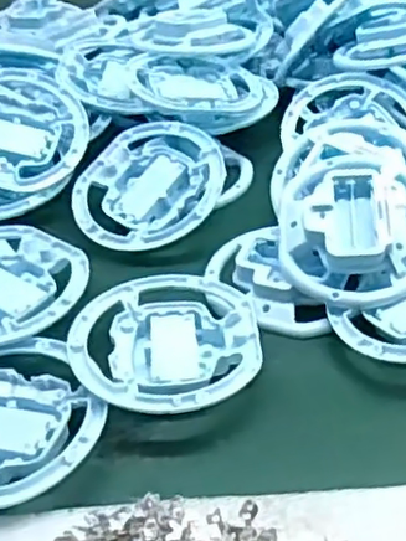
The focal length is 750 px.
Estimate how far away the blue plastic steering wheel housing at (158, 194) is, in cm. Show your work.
Edge pixels: (73, 186), (224, 186)
True span ≈ 10.5 cm
Span in the image = 224 - 73 = 151 px
Distance = focal length · true span / span in the image = 750 · 10.5 / 151 = 52.2 cm
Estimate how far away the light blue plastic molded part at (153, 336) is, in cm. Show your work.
Edge pixels: (66, 344), (262, 345)
True span ≈ 10.7 cm
Span in the image = √((262 - 66)² + (345 - 344)²) = 196 px
Distance = focal length · true span / span in the image = 750 · 10.7 / 196 = 40.9 cm
